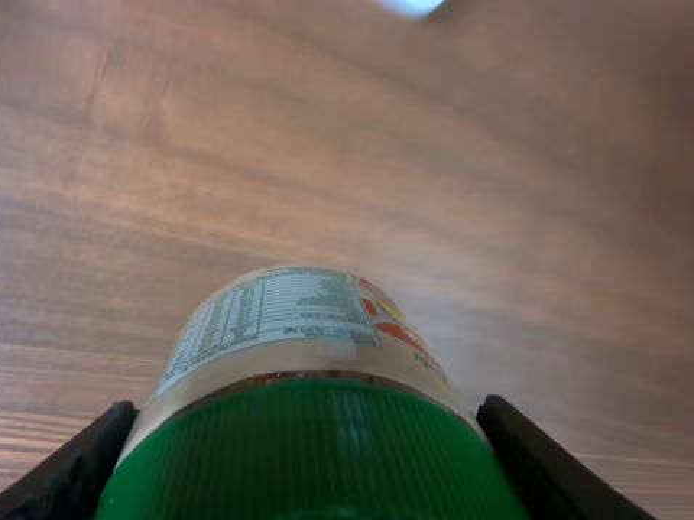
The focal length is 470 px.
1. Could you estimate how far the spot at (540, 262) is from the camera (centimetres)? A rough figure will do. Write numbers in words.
Forty-four centimetres
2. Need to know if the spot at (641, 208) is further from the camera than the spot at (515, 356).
Yes
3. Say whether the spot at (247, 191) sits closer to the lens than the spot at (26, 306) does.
No
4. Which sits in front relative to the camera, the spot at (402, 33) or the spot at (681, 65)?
The spot at (402, 33)
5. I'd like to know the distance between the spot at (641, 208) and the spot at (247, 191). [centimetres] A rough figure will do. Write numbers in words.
Forty-two centimetres
